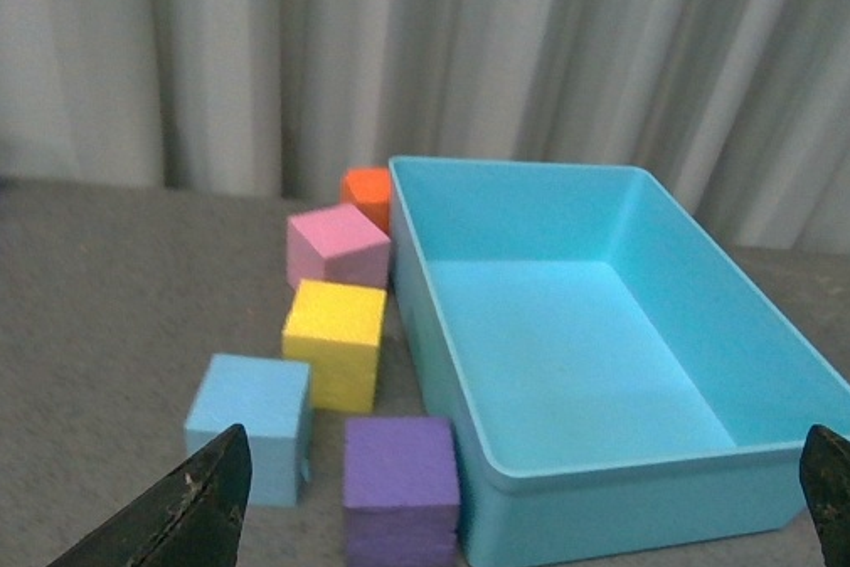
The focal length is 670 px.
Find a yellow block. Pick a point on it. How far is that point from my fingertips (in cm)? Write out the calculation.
Where the fingertips would meet: at (509, 443), depth: about 10.0 cm
Yellow block: at (334, 318), depth: about 42.8 cm
Ahead = object depth - fingertip depth = 42.8 - 10.0 = 32.8 cm
Right of the fingertips: about -8.6 cm
Down from the fingertips: about -0.6 cm
Total distance = sqrt(ahead^2 + right^2 + down^2) = sqrt(32.8^2 + (-8.6)^2 + (-0.6)^2) = 33.9 cm
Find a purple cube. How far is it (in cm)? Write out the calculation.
Pixel: (401, 485)
Edge pixels: (344, 494), (458, 494)
Apparent size = 458 - 344 = 114 px
True size: about 5.7 cm
Depth = focal length * true size / apparent size = 670 * 5.7 / 114 = 33.5 cm
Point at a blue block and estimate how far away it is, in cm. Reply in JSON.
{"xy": [256, 392], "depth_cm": 37.3}
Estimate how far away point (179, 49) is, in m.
0.598
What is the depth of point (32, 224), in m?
0.564
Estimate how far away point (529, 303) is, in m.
0.582
